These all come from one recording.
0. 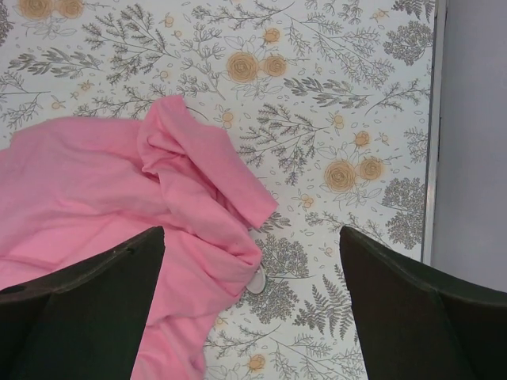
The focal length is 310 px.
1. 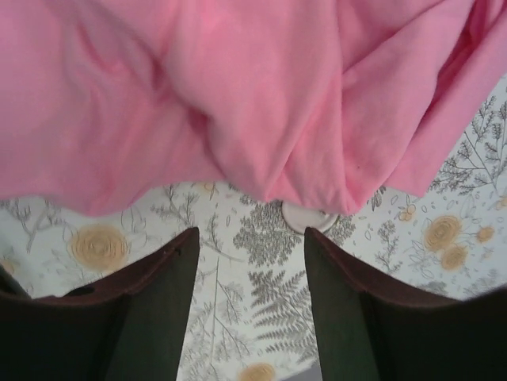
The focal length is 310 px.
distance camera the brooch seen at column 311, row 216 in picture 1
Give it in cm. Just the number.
22.0
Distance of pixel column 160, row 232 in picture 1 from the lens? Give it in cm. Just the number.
23.3
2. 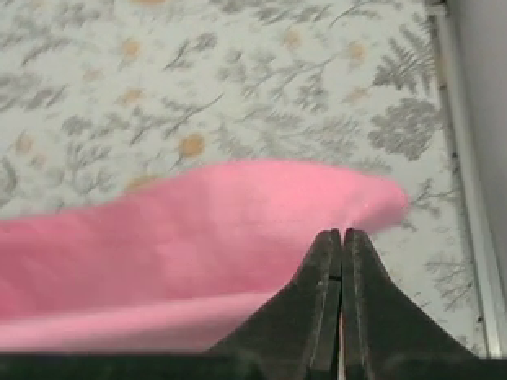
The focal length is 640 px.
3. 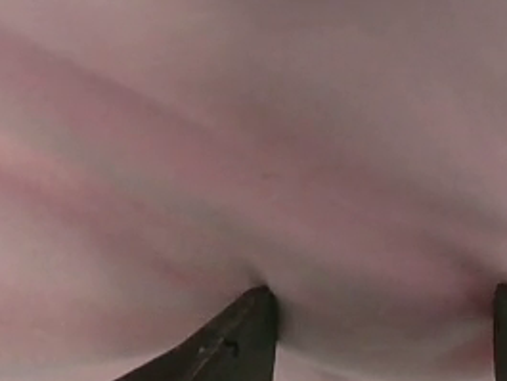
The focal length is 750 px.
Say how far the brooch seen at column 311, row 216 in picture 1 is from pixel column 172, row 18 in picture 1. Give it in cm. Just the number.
14.6
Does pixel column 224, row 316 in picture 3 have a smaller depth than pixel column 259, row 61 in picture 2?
yes
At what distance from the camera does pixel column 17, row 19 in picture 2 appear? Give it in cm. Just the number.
57.1
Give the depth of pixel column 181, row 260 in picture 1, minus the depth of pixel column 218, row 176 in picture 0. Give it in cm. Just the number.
-22.3
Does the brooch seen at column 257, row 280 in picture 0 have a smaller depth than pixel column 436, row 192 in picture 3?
no
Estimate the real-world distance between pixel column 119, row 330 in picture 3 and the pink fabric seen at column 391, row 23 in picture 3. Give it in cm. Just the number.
8.5
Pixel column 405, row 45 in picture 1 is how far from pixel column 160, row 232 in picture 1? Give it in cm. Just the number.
19.9
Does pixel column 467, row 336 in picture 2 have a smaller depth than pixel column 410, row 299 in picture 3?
no
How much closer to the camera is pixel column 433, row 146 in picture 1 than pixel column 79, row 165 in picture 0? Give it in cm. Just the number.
15.7
